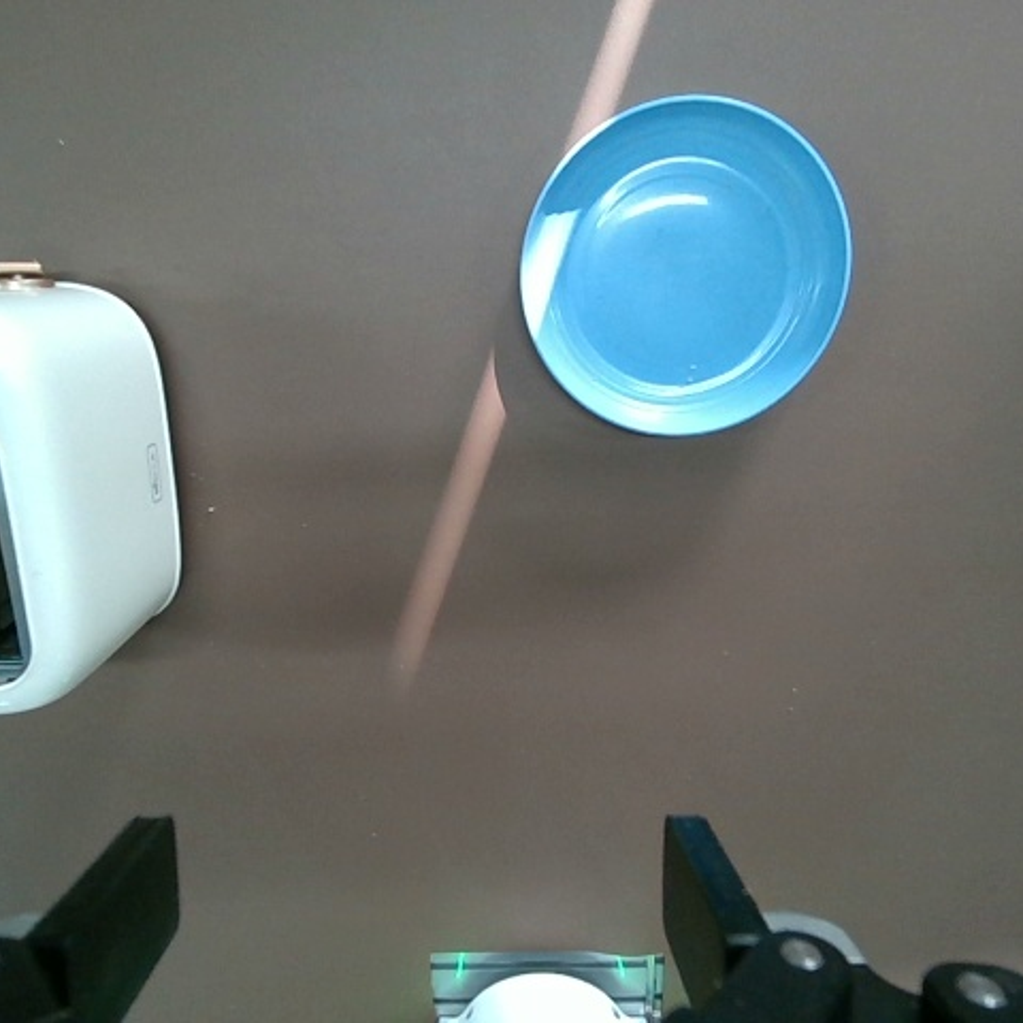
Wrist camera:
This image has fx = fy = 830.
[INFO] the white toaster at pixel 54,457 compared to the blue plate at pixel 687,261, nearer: the white toaster
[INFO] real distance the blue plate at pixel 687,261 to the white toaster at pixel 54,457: 381 millimeters
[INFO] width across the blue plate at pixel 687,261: 197 millimeters
